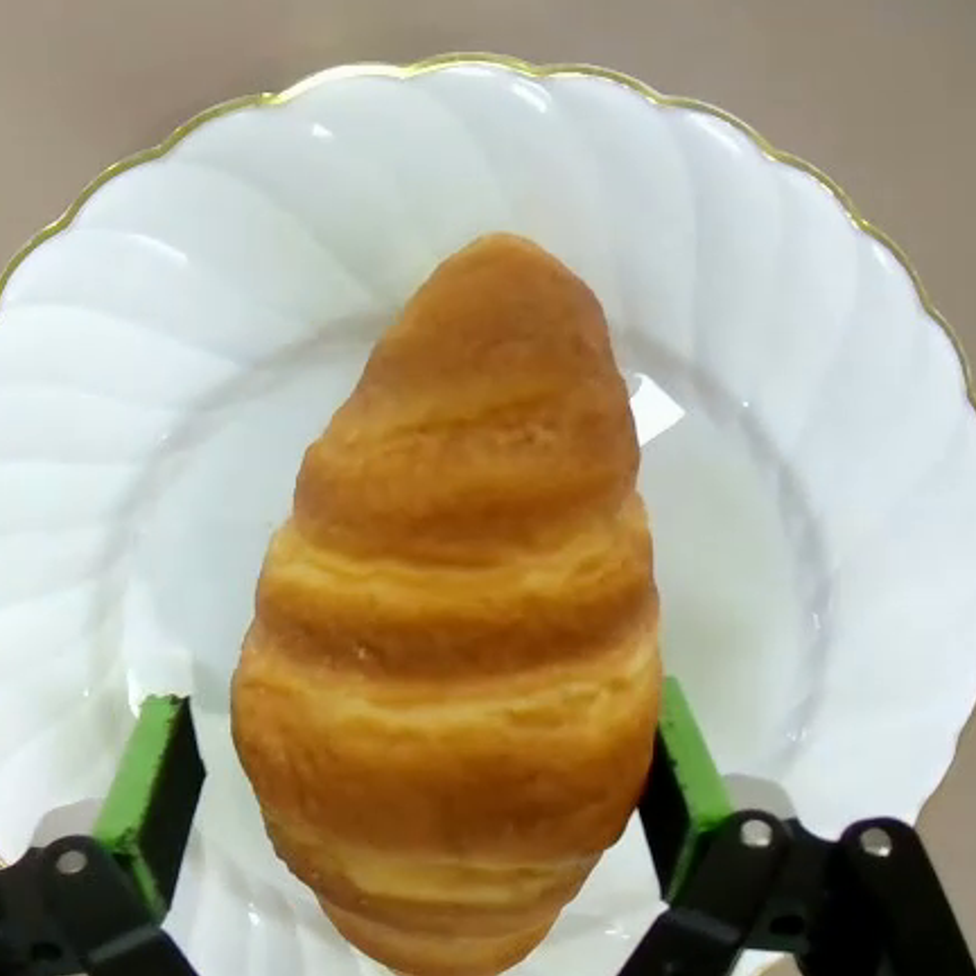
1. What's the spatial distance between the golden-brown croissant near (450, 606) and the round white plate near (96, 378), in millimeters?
70
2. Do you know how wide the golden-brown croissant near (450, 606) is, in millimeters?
61
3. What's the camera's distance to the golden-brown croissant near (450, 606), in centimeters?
10.4
